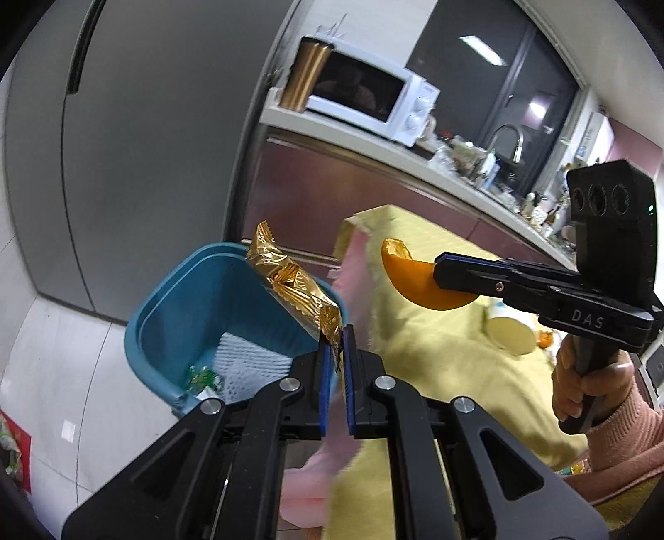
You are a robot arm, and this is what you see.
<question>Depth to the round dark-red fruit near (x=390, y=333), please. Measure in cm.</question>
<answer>Not visible</answer>
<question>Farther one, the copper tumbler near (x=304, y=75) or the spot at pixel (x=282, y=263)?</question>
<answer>copper tumbler near (x=304, y=75)</answer>
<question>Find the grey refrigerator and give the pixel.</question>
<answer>(x=146, y=145)</answer>
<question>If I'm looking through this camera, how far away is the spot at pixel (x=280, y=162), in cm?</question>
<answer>57.2</answer>
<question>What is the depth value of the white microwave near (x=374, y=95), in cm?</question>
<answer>65.7</answer>
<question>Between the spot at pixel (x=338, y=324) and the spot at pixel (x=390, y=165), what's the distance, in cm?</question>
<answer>59.7</answer>
